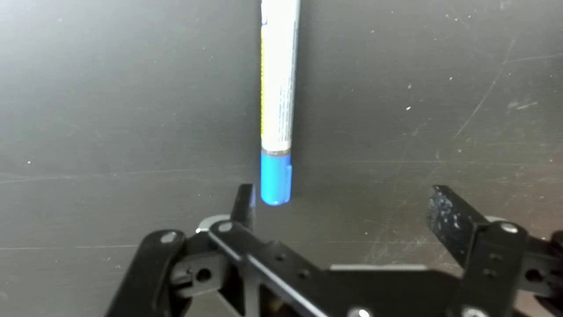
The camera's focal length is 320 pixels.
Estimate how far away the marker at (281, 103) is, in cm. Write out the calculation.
Real size ≈ 1.9 cm
Opposite edges: (261, 103), (294, 103)
Size in pixels = 294 - 261 = 33 px
Distance = focal length · real size / size in pixels = 320 · 1.9 / 33 = 18.4 cm
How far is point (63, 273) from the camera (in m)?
0.243
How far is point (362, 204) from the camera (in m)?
0.227
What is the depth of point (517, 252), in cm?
9.6
